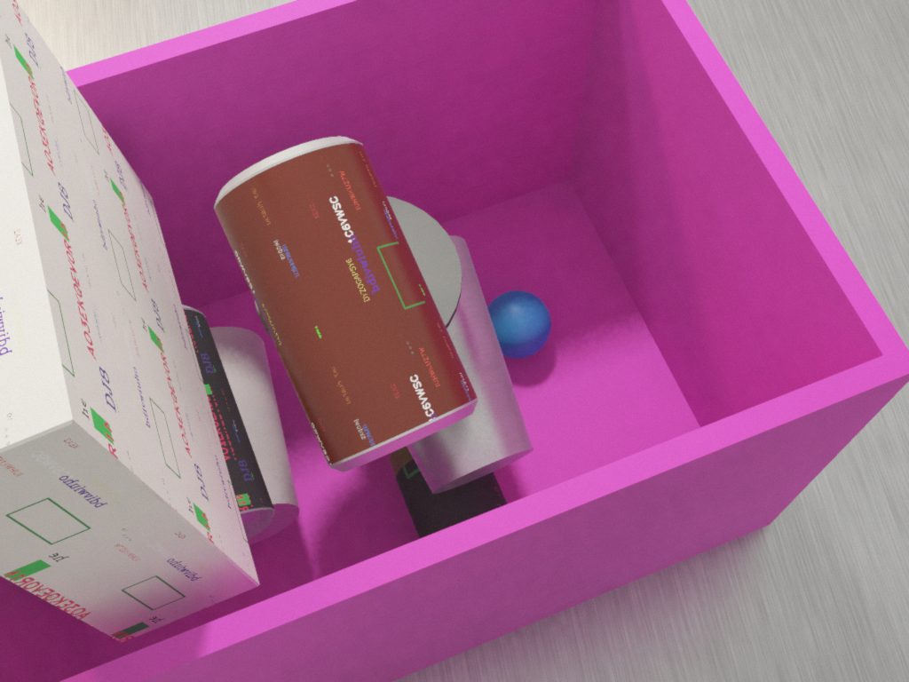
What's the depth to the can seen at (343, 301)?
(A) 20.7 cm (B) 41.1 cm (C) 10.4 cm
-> B
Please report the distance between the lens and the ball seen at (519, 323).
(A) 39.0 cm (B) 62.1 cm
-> B
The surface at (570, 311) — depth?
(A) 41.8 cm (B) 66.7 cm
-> B
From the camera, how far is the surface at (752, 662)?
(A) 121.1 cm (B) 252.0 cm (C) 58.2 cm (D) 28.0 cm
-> C
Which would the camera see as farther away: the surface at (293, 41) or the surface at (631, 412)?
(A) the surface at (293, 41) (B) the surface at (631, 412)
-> B
